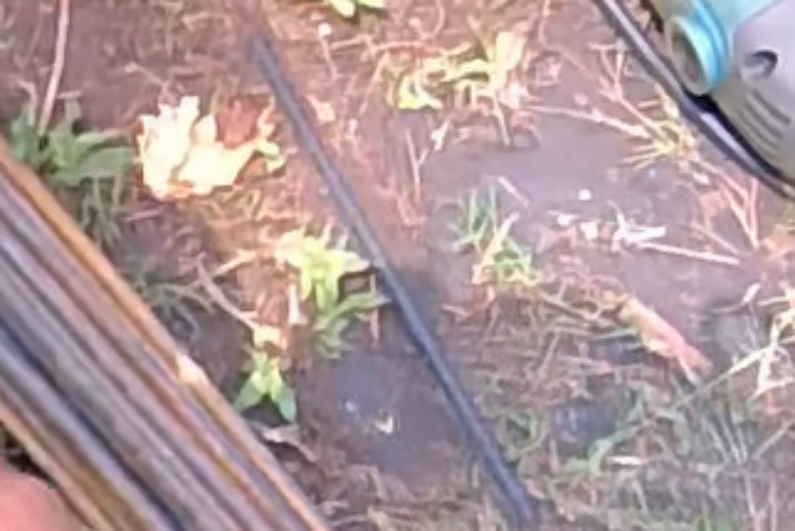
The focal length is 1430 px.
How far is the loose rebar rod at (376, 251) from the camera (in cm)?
46.8
